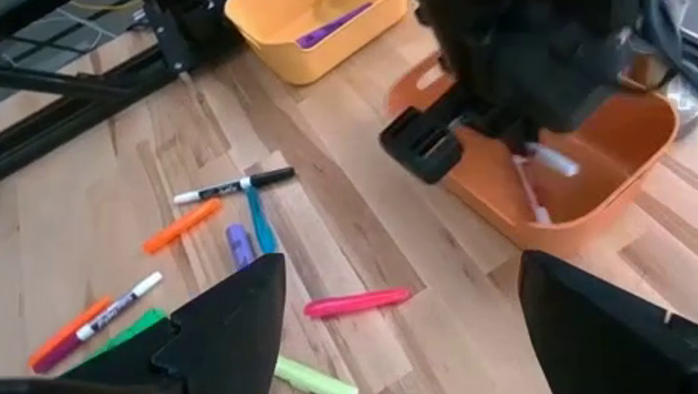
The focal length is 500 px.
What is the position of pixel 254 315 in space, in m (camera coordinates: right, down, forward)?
(-0.016, 0.020, 0.085)

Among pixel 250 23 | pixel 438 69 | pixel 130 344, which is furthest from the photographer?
pixel 250 23

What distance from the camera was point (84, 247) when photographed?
21.38 inches

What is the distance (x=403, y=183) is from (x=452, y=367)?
17.5 cm

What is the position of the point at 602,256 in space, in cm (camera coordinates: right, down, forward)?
(19.5, 4.6, 37.7)

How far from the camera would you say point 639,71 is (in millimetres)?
393

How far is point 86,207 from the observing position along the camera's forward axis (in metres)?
0.58

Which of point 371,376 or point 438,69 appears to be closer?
point 371,376

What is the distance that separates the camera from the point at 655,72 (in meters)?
0.39

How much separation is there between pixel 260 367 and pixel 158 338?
25mm

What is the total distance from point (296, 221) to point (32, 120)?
1.473ft

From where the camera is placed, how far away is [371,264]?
16.99 inches

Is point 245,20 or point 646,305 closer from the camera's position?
point 646,305

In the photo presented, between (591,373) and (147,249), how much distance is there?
19.50 inches

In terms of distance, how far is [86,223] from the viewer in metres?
0.56

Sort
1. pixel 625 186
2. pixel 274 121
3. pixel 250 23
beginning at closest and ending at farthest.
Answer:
pixel 625 186
pixel 274 121
pixel 250 23

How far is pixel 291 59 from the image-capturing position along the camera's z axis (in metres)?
0.55

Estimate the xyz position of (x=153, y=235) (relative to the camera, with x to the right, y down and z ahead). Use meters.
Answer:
(-0.204, 0.040, 0.526)

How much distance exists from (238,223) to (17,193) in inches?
13.16

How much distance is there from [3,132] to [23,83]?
0.451 ft

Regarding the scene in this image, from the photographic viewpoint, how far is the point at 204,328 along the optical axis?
0.07 metres

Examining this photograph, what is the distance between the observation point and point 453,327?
381mm

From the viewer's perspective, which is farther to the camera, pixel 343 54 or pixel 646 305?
pixel 343 54
